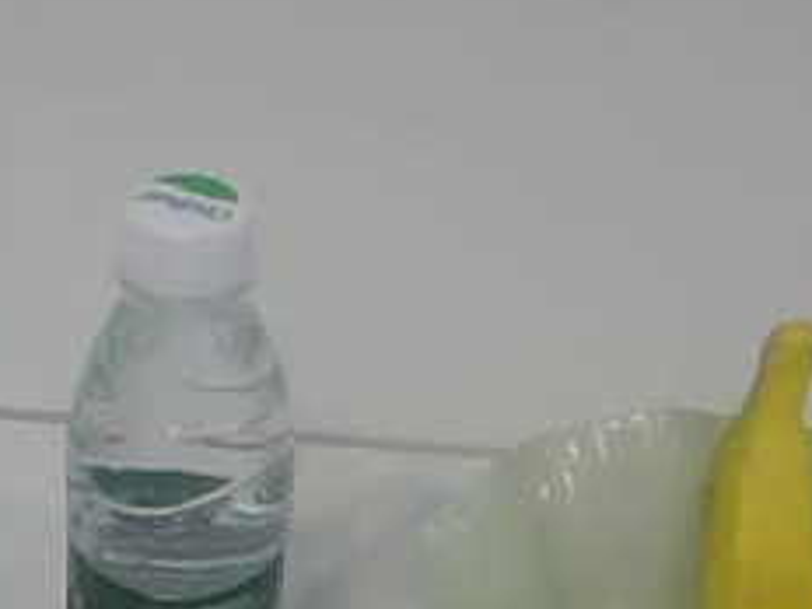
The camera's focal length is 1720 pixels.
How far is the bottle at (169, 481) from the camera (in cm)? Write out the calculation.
Physical span ≈ 5.5 cm
Endpoints: (67, 477), (291, 487)
Span in the image = √((291 − 67)² + (487 − 477)²) = 224 px
Distance = focal length × physical span / span in the image = 1720 × 5.5 / 224 = 42.2 cm
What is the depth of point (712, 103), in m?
0.83
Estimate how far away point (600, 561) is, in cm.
52.9
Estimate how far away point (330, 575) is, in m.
0.55
